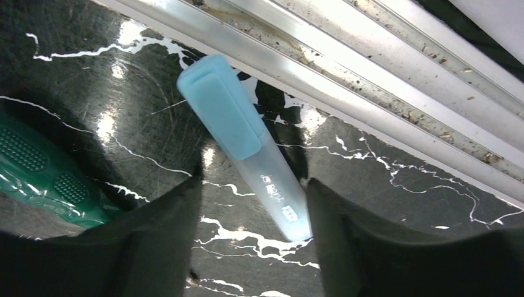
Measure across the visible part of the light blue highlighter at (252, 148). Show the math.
Actual span ≈ 2.2 cm
Endpoints: (233, 163), (271, 136)
Apparent span = √((271 − 233)² + (163 − 136)²) = 47 px
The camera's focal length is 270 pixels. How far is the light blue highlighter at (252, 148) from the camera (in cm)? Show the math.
Depth = focal length × actual span ÷ apparent span = 270 × 2.2 ÷ 47 = 12.6 cm
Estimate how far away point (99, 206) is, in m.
0.136
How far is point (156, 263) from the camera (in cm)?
8.5
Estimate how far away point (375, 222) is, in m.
0.085
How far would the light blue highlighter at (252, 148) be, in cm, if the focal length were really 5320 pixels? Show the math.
Depth = focal length × actual span ÷ apparent span = 5320 × 2.2 ÷ 47 = 249.0 cm
